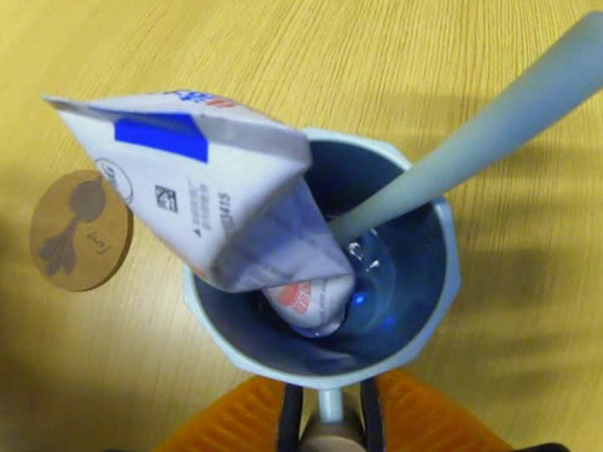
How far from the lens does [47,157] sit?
22.9 cm

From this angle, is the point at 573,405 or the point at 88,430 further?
the point at 88,430

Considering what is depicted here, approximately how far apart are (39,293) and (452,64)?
1.028 feet

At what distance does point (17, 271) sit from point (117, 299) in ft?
0.295

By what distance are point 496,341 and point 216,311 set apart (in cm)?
14.7

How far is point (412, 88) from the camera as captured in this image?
0.214 m

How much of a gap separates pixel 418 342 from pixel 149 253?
16.3 centimetres

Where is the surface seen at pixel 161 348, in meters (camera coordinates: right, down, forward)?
(-0.076, 0.075, 0.192)

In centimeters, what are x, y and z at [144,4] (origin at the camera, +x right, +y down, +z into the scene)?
(-13.8, -20.8, 26.1)

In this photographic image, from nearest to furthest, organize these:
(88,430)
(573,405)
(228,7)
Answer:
(573,405), (88,430), (228,7)

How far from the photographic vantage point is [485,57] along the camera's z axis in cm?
21.5

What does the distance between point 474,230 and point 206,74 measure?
0.196 meters

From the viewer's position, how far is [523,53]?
0.213 meters

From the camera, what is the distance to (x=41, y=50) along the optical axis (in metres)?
0.262

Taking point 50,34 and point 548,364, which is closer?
point 548,364

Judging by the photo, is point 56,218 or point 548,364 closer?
point 548,364

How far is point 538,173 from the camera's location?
192mm

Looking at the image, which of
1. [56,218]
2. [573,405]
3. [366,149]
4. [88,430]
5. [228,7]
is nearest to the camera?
[366,149]

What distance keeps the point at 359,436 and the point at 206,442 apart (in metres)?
0.042

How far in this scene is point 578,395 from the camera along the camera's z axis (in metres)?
0.157

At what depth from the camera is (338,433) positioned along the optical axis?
93 mm

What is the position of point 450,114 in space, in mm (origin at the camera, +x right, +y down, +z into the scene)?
(86, -73, 207)

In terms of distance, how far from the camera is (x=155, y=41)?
0.246 m
